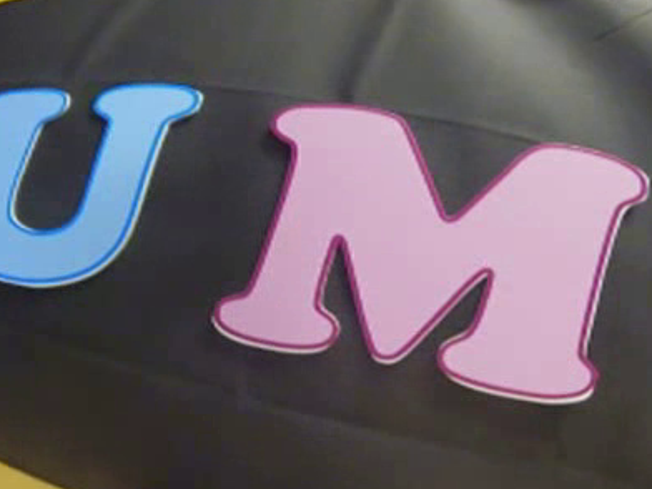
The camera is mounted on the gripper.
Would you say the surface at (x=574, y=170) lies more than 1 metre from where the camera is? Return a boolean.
false
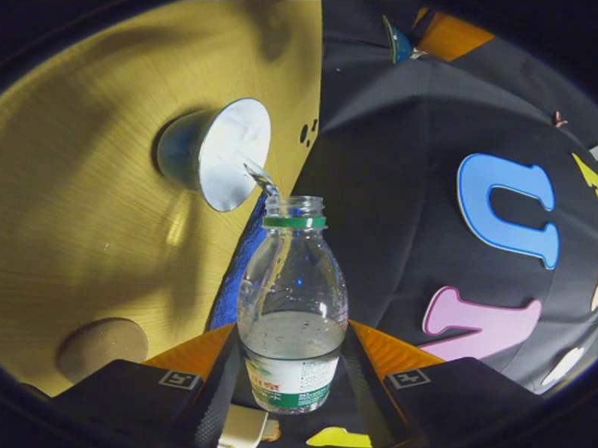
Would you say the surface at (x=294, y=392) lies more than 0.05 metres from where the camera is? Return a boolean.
true
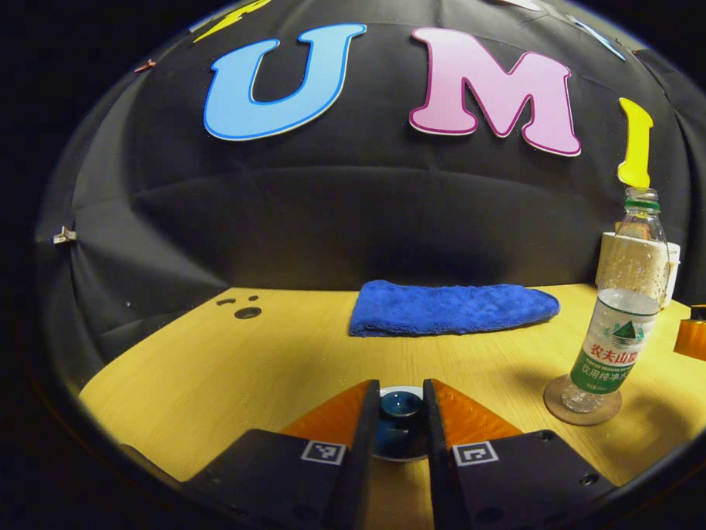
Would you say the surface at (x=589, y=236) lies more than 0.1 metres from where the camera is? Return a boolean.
true
